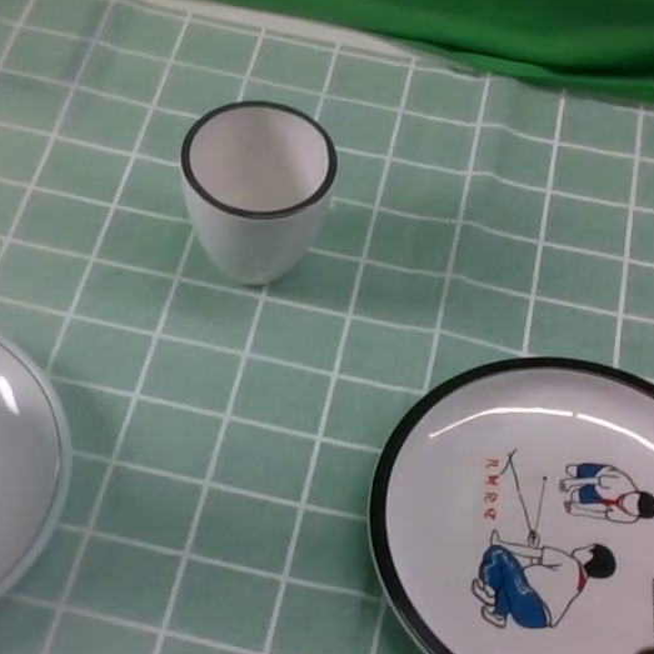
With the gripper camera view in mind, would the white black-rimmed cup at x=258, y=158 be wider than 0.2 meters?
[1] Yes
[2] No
[2]
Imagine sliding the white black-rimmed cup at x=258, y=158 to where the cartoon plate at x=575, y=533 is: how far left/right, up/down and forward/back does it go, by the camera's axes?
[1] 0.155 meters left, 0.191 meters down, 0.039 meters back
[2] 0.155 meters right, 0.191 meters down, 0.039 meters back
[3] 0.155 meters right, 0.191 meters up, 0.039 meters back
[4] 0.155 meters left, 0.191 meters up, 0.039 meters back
[2]
